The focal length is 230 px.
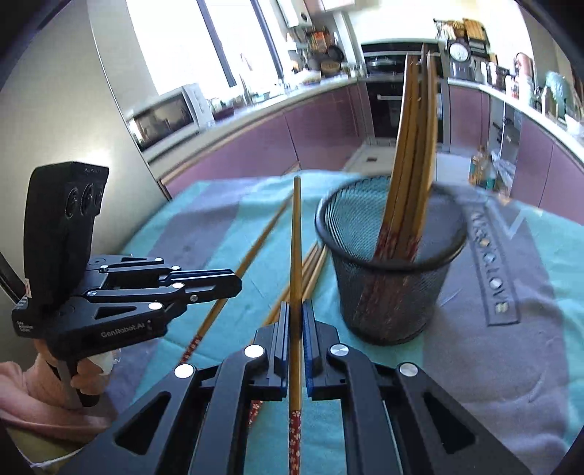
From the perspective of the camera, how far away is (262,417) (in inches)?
5.25

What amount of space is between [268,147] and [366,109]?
5.145ft

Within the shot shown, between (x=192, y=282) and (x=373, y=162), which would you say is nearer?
(x=192, y=282)

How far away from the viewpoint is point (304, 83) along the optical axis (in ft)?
5.048

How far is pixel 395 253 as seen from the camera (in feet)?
0.437

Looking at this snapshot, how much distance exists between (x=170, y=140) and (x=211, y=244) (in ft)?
2.371

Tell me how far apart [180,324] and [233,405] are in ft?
0.650

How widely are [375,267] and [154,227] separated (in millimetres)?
462

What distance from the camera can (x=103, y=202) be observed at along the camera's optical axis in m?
0.374

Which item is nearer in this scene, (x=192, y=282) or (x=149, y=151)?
(x=192, y=282)

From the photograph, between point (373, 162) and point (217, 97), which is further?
point (373, 162)

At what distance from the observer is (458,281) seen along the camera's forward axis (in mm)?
163

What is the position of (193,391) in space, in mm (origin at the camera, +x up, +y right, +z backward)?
(-46, -33, -59)

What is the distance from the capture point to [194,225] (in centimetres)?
35.3

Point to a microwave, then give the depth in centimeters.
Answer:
(164, 117), 67.1 centimeters

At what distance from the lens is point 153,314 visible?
99 millimetres

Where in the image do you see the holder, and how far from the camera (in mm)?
(390, 263), 88 mm

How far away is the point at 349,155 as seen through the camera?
179.4 centimetres

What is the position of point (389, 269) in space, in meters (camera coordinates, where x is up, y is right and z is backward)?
(-0.007, 0.040, -0.087)
